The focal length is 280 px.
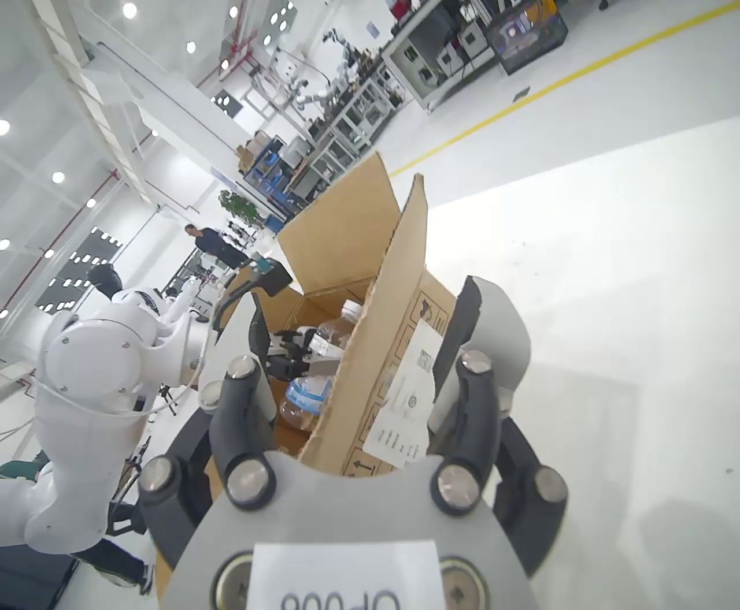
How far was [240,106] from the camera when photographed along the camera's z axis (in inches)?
239.99

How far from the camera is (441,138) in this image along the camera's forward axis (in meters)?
2.569

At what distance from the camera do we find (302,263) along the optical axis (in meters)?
0.458

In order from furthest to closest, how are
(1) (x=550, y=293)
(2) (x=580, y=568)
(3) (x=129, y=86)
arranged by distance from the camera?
(3) (x=129, y=86) → (1) (x=550, y=293) → (2) (x=580, y=568)

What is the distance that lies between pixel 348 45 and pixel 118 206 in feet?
20.581

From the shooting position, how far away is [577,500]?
0.210m

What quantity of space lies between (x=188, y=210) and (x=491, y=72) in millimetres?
6863

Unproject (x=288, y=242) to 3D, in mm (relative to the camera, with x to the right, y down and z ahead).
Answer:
(-116, -90, 458)

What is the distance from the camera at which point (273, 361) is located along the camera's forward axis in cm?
31.9

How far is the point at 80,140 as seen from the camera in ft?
16.495

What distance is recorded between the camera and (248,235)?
662.5cm

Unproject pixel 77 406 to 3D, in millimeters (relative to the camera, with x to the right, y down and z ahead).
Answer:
(-261, 101, 244)

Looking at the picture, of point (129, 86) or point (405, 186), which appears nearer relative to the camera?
point (405, 186)

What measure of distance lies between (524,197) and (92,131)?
25.405 ft

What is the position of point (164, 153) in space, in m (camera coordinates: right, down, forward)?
(-4.540, -3.377, 6.289)

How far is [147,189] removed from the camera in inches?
249.88

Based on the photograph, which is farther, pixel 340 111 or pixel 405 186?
pixel 340 111

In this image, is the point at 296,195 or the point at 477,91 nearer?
the point at 477,91

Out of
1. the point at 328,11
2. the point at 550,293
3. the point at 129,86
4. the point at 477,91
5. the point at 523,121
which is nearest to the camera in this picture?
the point at 550,293

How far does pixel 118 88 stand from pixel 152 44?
146.4cm

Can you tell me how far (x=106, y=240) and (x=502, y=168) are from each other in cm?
820.1

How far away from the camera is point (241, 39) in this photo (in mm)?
5900

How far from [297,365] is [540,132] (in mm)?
1921
